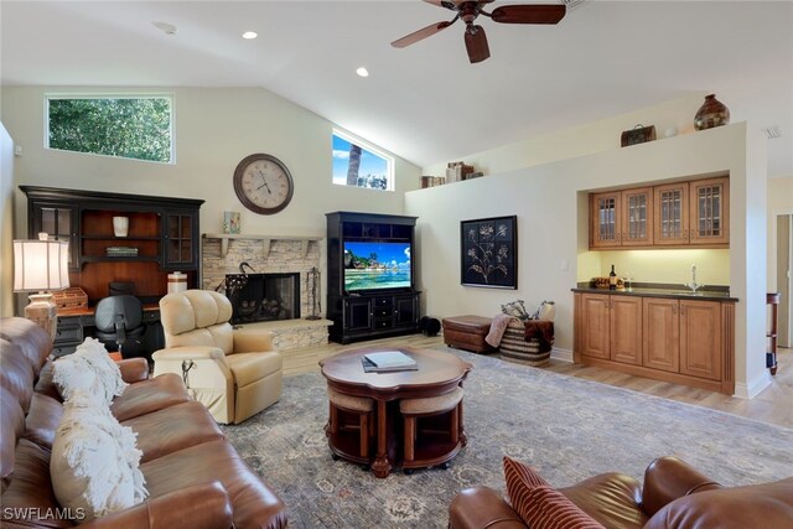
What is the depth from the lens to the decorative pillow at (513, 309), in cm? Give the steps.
Edges: (501, 312), (528, 312)
Real size parallel to the image plane ≈ 36.1 cm
Size in pixels = 528 - 501 = 27 px
Focal length ≈ 390 px
Depth = focal length · real size / size in pixels = 390 · 36.1 / 27 = 521.4 cm
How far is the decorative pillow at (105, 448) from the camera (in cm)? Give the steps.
Edges: (84, 391), (84, 520)
Real size parallel to the image plane ≈ 38.1 cm
Size in pixels = 520 - 391 = 129 px
Depth = focal length · real size / size in pixels = 390 · 38.1 / 129 = 115.2 cm
